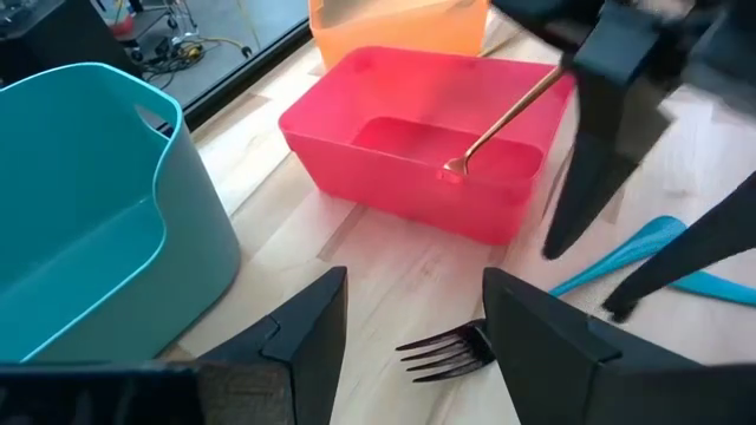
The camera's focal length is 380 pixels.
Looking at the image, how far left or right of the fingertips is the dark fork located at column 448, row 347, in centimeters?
right by 2.8
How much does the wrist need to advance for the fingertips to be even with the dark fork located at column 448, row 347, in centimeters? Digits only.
8.5
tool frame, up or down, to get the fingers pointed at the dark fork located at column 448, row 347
down
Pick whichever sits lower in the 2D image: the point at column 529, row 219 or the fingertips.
the fingertips
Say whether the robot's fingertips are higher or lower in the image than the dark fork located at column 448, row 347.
higher
